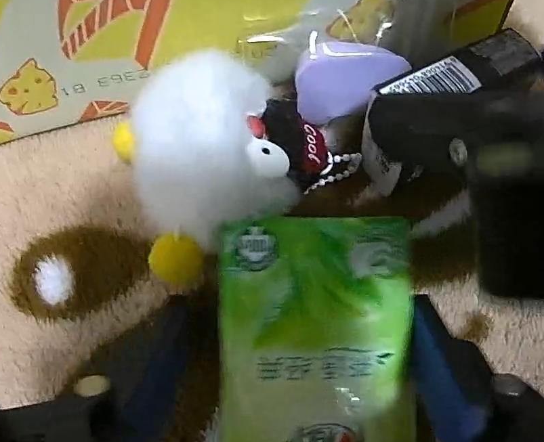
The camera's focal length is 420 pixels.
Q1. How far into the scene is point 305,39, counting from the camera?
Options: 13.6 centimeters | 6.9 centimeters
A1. 13.6 centimeters

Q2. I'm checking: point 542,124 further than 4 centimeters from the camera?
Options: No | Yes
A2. Yes

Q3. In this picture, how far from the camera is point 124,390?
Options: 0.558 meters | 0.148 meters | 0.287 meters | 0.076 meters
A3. 0.076 meters

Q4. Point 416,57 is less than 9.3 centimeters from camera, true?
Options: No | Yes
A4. No

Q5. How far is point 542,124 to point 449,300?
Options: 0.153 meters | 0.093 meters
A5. 0.093 meters

